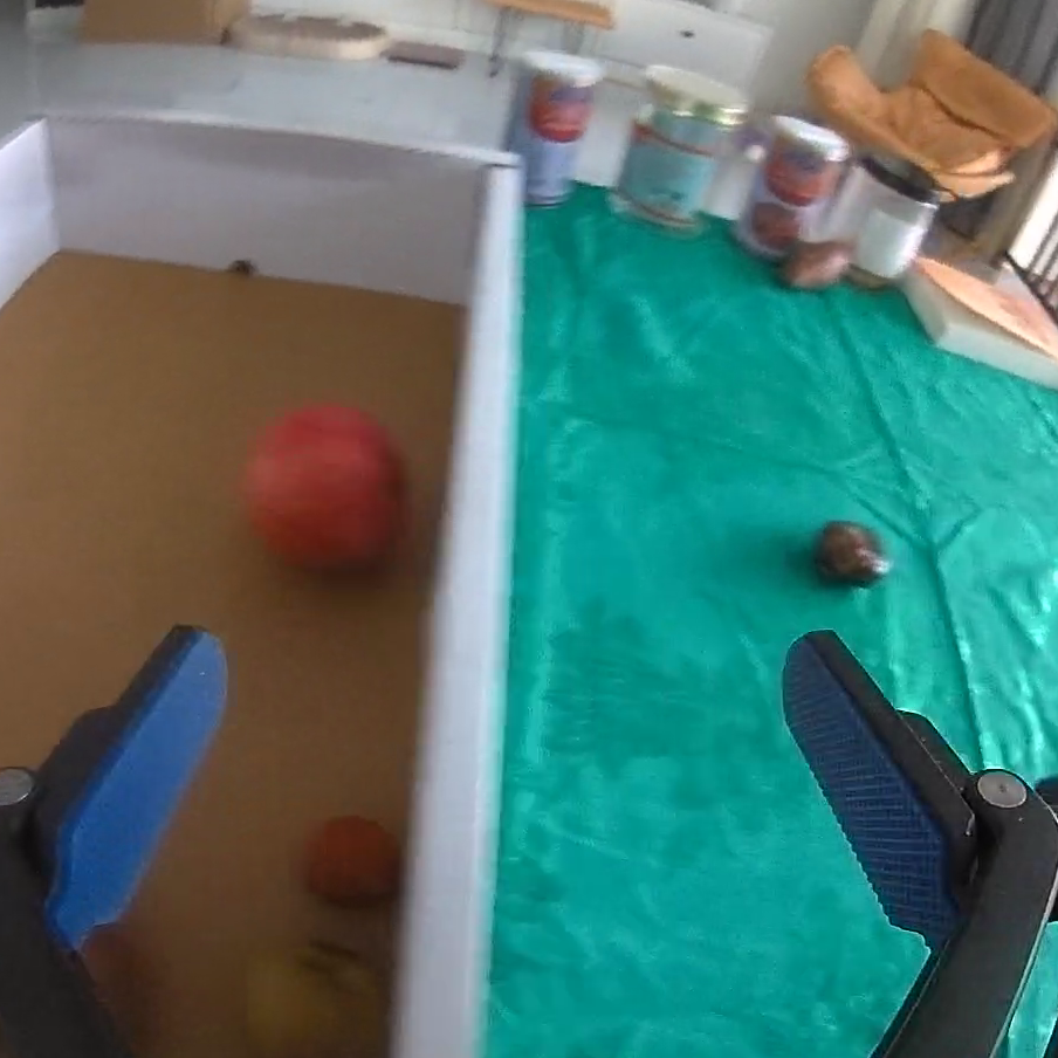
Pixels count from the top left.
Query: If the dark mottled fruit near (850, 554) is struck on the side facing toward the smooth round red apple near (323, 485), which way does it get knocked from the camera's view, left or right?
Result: right
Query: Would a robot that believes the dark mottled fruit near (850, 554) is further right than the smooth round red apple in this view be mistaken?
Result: no
